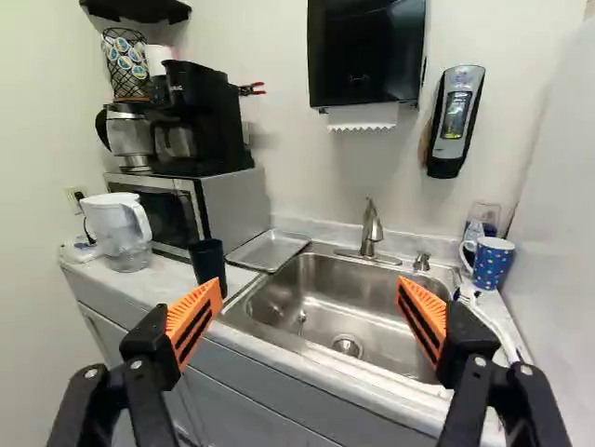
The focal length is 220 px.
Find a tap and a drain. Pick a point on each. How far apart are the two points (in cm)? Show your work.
Tap: pixel (373, 235), depth ≈ 77.9 cm
Drain: pixel (344, 344), depth ≈ 72.3 cm
Offset in the image plane ≈ 37.1 cm
Depth offset = 77.9 - 72.3 = 5.6 cm
Straight-line distance = sqrt(offset in the image plane^2 + depth offset^2) = sqrt(37.1^2 + 5.6^2) = 37.5 cm
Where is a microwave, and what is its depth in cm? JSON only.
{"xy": [226, 207], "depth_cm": 80.8}
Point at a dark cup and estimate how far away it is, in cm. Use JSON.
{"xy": [207, 260], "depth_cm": 59.9}
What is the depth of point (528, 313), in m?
0.488
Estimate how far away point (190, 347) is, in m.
0.136
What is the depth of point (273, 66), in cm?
83.1
